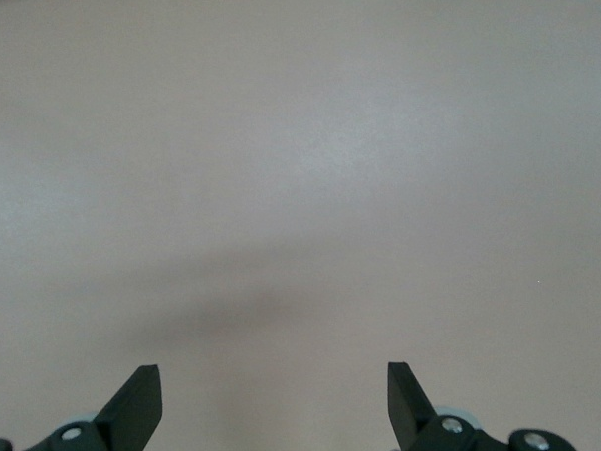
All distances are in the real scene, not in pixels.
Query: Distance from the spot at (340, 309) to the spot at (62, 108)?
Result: 561 mm
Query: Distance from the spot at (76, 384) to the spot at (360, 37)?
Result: 752 mm
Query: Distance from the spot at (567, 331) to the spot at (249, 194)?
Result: 587 mm
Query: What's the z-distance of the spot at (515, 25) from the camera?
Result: 608 mm
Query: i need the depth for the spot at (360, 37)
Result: 611 mm
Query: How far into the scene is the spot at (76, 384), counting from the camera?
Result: 656 mm
